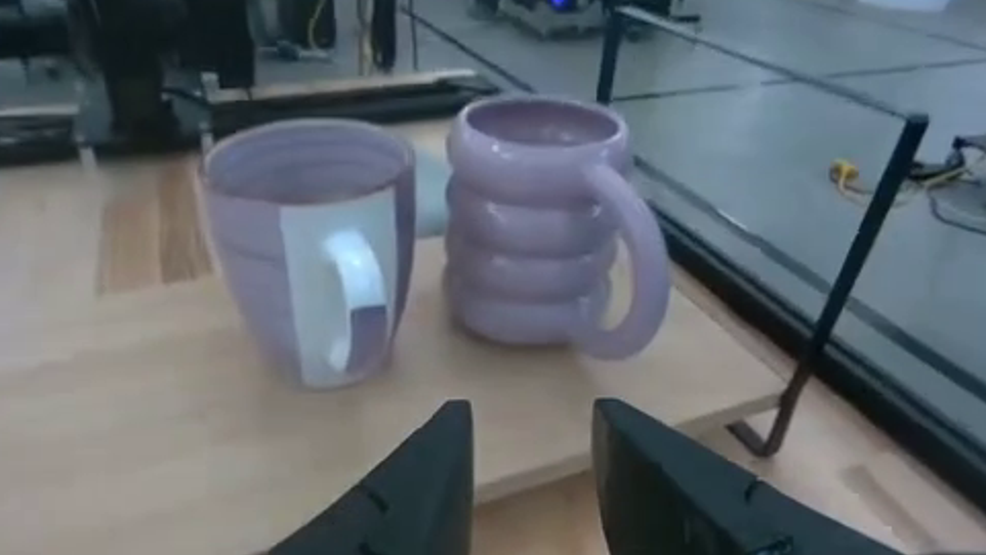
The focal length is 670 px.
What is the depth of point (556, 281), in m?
0.306
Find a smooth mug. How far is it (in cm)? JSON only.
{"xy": [322, 314], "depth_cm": 26.3}
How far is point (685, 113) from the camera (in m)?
3.260
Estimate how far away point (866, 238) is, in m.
0.268
